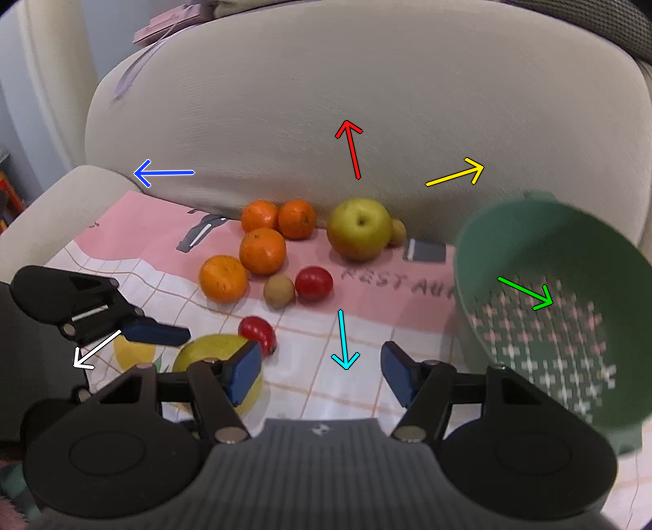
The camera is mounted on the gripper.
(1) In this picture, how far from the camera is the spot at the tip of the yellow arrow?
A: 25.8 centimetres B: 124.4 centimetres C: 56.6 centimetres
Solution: A
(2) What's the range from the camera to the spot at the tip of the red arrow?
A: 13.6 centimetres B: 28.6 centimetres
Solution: B
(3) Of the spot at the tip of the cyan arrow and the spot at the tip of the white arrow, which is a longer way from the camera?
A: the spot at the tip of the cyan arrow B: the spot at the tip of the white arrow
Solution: A
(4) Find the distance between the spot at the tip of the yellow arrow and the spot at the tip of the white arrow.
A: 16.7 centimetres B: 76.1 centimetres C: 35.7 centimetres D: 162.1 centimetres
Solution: C
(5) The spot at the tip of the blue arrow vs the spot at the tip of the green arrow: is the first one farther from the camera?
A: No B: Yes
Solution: B
